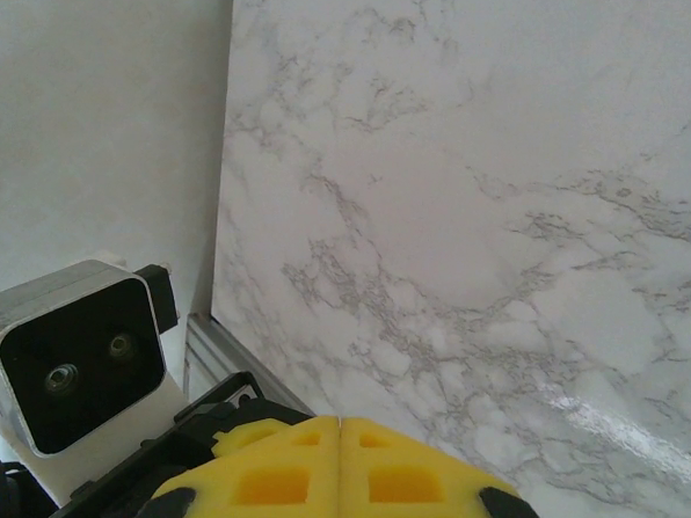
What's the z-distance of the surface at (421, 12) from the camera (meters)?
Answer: ~0.292 meters.
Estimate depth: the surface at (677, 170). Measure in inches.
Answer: ~7.5 inches.
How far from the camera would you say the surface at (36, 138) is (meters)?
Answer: ~0.481 meters.
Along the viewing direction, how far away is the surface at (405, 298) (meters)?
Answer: ~0.316 meters.
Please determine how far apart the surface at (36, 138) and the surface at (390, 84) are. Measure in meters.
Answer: ~0.399 meters.
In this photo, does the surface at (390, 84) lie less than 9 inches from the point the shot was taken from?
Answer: No.
